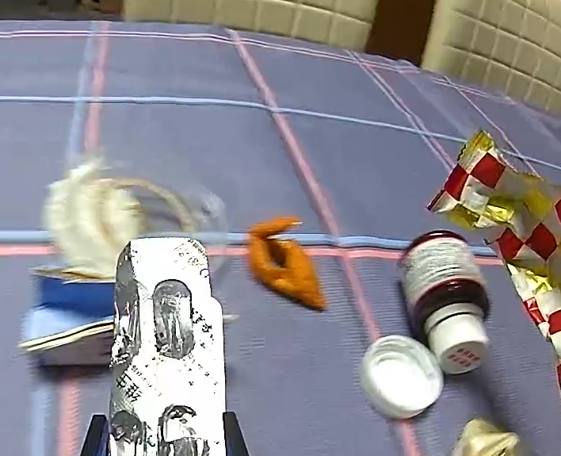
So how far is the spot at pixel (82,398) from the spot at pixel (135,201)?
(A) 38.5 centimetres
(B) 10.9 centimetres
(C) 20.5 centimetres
(B) 10.9 centimetres
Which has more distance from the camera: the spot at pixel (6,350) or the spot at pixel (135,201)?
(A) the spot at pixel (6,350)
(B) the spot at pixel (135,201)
(B) the spot at pixel (135,201)
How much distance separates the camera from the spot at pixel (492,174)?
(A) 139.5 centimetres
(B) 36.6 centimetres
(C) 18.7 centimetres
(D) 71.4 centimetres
(C) 18.7 centimetres
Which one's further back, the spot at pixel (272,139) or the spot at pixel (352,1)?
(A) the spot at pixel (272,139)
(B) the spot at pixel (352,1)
(B) the spot at pixel (352,1)
